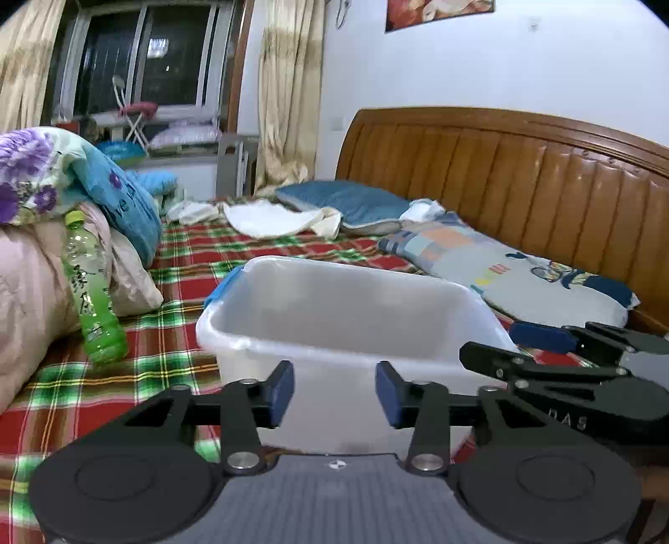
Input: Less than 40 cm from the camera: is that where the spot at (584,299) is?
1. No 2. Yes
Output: 1. No
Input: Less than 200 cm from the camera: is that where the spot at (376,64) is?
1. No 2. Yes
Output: 2. Yes
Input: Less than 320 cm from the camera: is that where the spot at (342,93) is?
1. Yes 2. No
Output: 1. Yes
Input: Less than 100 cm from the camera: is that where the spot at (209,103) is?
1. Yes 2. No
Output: 2. No
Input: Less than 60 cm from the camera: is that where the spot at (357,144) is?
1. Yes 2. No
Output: 2. No
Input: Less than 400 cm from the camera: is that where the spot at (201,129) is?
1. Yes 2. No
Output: 1. Yes
